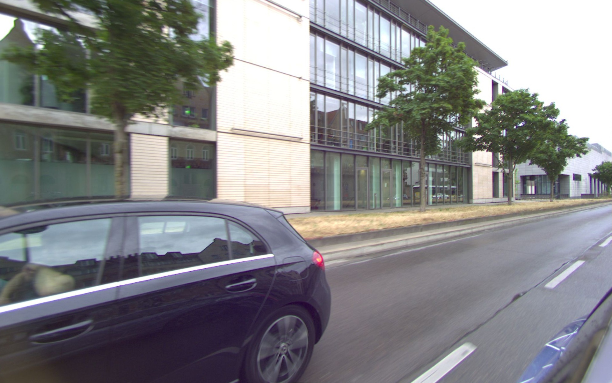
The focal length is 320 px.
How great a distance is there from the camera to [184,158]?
56.4 feet

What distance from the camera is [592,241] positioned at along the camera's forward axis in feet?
31.0

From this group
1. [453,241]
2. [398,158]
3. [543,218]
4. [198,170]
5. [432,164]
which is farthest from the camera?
[432,164]

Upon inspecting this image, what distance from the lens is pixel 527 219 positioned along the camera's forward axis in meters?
15.1

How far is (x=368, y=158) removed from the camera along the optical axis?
76.3ft

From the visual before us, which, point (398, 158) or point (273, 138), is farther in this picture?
point (398, 158)

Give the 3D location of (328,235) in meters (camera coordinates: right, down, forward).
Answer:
(0.60, 1.03, 7.20)

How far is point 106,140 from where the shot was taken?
44.8 ft

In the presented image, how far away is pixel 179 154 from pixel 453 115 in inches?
585

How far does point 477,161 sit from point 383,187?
17.1m

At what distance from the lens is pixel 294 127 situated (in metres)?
18.2

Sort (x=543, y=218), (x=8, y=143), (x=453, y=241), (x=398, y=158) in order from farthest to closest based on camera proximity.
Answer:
(x=398, y=158) > (x=543, y=218) > (x=8, y=143) > (x=453, y=241)

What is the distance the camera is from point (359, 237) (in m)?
7.80

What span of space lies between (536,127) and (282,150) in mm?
22508

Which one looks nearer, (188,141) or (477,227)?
(477,227)

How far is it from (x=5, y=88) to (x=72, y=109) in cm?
212

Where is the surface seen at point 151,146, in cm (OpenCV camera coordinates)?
(-630, -166, 1328)

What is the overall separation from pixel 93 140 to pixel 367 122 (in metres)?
13.4

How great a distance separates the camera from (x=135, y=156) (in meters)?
12.9

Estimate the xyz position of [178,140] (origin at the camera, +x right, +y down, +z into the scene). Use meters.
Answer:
(-5.95, -2.20, 15.24)

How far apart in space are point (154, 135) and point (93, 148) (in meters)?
2.25

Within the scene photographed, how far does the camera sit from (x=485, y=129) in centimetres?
2690

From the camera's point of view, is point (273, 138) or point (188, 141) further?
point (273, 138)
